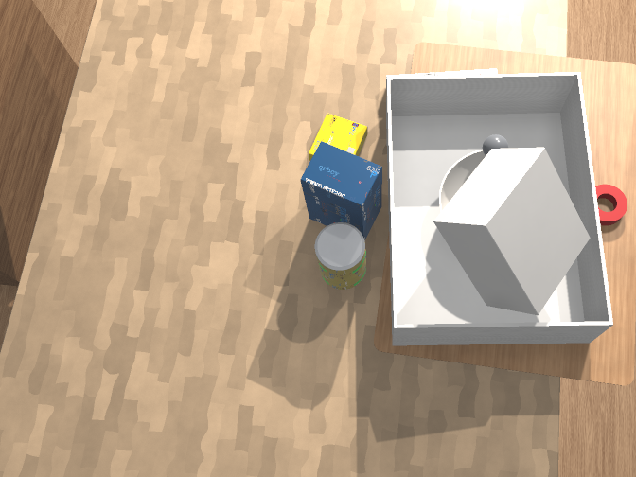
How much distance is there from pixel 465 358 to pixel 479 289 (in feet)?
0.448

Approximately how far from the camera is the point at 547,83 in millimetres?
1164

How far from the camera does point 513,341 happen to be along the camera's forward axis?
1.106 m

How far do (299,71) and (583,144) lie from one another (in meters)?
0.504

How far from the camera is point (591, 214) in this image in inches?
42.39

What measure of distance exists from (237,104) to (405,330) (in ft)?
1.706

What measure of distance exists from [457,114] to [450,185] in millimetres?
150

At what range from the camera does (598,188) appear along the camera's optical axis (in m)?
1.180

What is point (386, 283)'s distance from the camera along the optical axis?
46.19 inches

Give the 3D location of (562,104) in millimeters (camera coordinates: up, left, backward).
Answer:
(223, -407, -1223)

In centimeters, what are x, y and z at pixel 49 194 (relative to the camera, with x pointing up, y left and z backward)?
(7.4, 45.0, -127.3)

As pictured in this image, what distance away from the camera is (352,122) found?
124.4 cm

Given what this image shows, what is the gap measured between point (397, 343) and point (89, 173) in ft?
1.954

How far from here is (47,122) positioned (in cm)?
222.8

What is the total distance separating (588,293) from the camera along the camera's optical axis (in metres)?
1.104

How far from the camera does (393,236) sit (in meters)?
1.072

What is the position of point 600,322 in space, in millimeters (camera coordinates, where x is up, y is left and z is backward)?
(-115, -387, -1007)
